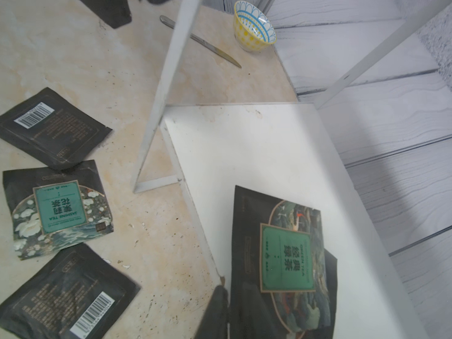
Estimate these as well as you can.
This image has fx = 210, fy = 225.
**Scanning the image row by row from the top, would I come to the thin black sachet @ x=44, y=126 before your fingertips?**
yes

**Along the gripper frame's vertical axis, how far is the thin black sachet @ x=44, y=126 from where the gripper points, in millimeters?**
26 up

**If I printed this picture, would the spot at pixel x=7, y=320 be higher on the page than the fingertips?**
no

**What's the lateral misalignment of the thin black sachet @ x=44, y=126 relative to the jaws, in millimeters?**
227 left

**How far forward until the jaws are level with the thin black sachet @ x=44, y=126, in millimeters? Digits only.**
173

